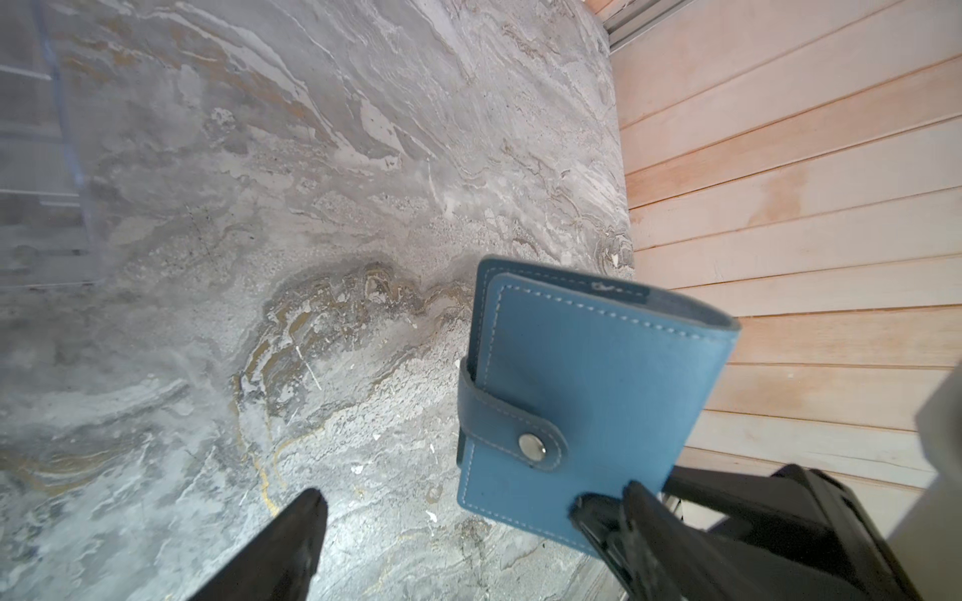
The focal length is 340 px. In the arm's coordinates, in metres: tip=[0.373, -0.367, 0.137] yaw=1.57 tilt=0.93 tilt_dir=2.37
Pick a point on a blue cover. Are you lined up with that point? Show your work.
Blue cover: pixel (592, 366)
Spot straight below the gripper: (311, 437)
Offset right in the image ≈ 0.028 m
Offset up in the image ≈ 0.035 m
Image right, in the arm's axes = (cos(yaw), sin(yaw)) = (cos(1.57), sin(1.57)) = (0.001, 1.000)
Image up, in the arm's axes = (-sin(yaw), cos(yaw)) = (-1.000, 0.001)
Move = offset right * image right + offset up * image up = 0.028 * (0.001, 1.000) + 0.035 * (-1.000, 0.001) = (-0.035, 0.028) m
Goal = tip + move = (0.373, -0.367) + (-0.035, 0.028) = (0.338, -0.339) m
Distance to move = sqrt((-0.035)^2 + 0.028^2) = 0.045 m
Lined up (within 0.02 m)? 0.045 >= 0.02, so no
